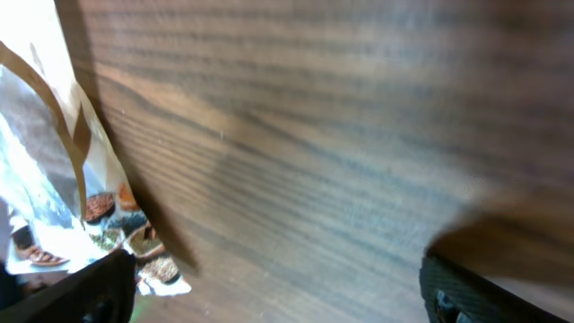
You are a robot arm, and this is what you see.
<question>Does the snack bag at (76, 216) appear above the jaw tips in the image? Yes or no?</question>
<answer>Yes</answer>
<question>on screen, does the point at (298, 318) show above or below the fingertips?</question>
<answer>Below</answer>
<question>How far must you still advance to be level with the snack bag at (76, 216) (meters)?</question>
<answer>About 0.038 m</answer>
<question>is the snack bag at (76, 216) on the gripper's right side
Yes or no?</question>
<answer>No</answer>
